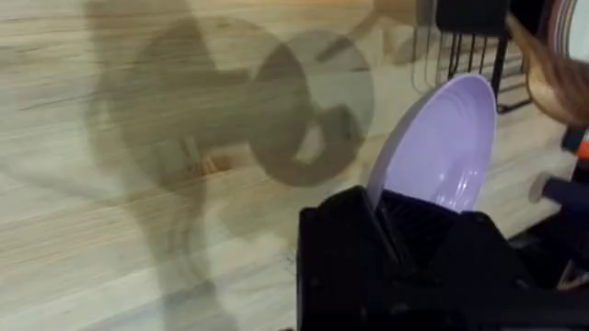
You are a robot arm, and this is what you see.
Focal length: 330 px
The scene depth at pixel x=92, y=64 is 27.3 cm.
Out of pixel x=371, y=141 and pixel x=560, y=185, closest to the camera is pixel x=371, y=141.
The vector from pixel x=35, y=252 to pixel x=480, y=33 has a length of 48.5 cm.
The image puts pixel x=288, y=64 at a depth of 36.0 cm.
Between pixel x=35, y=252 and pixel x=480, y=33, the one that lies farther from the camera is pixel x=480, y=33.
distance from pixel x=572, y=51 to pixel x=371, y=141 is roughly 37.0 cm
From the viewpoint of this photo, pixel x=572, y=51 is 52.8 cm away.
